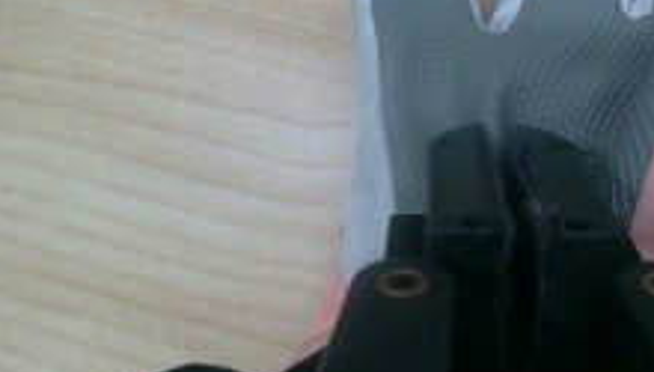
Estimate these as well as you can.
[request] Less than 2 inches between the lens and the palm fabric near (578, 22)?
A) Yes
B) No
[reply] B
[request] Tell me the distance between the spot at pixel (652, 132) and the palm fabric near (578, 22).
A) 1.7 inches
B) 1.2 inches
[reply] B
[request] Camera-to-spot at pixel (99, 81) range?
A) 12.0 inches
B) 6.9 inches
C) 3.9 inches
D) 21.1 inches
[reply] B
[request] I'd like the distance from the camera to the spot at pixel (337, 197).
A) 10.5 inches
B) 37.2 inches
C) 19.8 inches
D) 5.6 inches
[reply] D
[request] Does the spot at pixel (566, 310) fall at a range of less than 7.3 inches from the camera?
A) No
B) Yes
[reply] B
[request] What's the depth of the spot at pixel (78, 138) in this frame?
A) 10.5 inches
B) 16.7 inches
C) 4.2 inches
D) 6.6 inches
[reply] D
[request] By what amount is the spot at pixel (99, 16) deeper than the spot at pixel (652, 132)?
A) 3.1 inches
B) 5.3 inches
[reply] A
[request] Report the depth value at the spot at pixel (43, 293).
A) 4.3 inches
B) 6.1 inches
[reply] B
